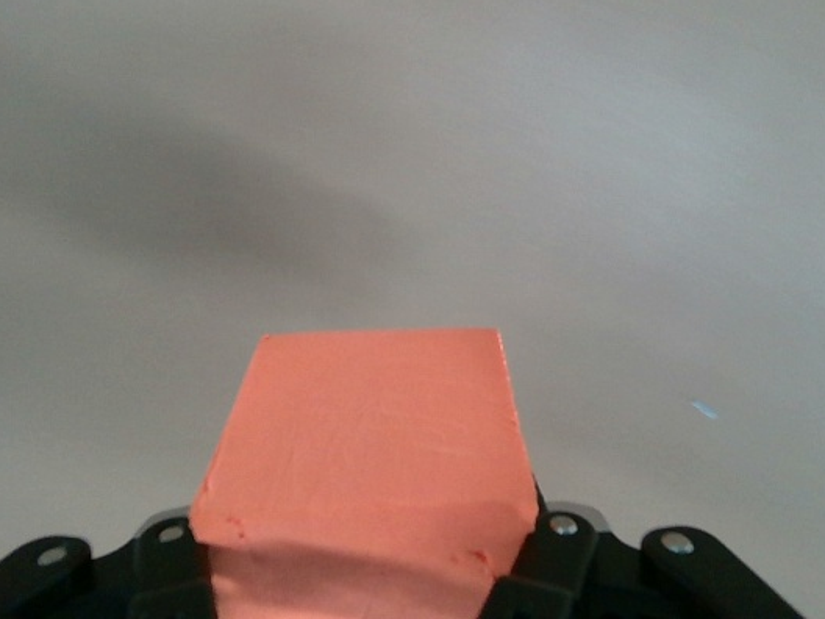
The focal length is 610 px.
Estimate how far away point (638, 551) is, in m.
0.11
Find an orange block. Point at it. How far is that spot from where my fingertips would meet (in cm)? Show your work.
Where the fingertips would meet: pixel (382, 466), depth ≈ 16.4 cm
Orange block: pixel (367, 490), depth ≈ 11.4 cm
Ahead = object depth - fingertip depth = 11.4 - 16.4 = -5.0 cm
Right of the fingertips ≈ 0.0 cm
Down from the fingertips ≈ -1.4 cm
Total distance = √(ahead² + right² + down²) = √((-5.0)² + 0.0² + (-1.4)²) = 5.2 cm
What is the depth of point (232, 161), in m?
0.33
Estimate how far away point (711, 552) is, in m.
0.10
